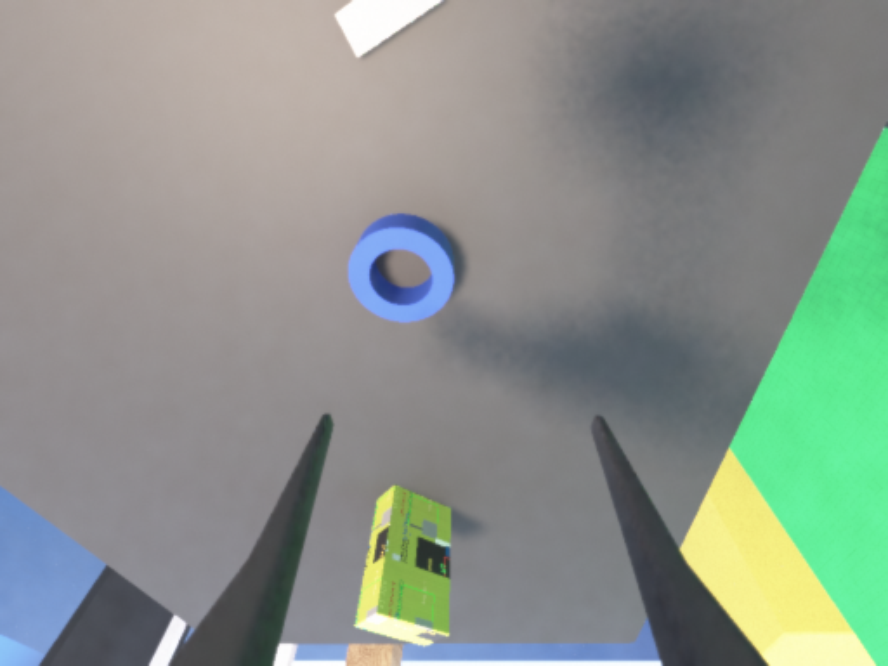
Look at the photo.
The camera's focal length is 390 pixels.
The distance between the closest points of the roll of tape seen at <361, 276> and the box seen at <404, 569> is 18.3 centimetres.
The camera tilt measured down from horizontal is 54 degrees.
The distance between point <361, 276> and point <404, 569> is 22.4 centimetres.
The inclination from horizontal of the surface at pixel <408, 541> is 90 degrees.
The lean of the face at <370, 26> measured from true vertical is 90 degrees.
